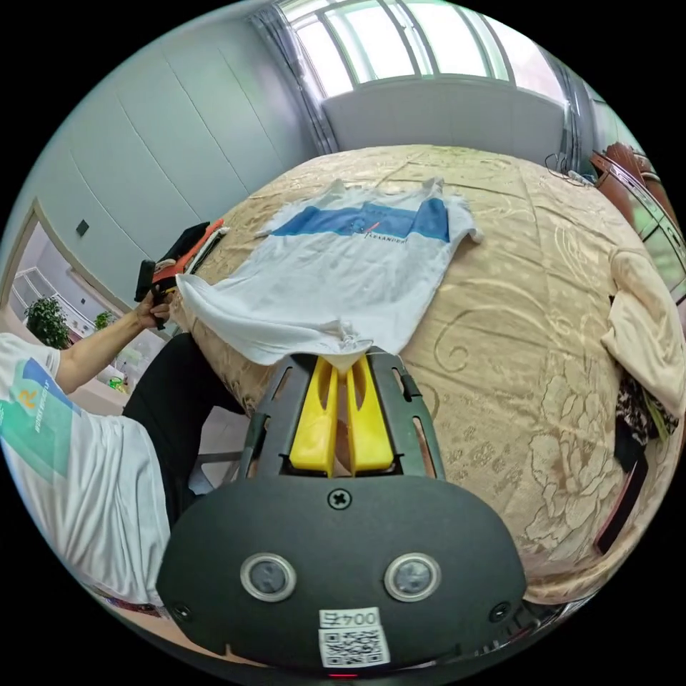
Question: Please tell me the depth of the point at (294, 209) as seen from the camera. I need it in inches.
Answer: Roughly 25.9 inches.

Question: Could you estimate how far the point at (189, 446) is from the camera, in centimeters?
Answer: The camera is 40.8 centimeters from the point at (189, 446).

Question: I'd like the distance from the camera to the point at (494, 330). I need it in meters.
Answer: About 0.261 meters from the camera.

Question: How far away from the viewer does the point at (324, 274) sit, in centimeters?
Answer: Depth: 41.5 centimeters.

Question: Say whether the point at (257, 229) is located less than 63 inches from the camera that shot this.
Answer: yes

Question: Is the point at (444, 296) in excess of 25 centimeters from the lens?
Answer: yes

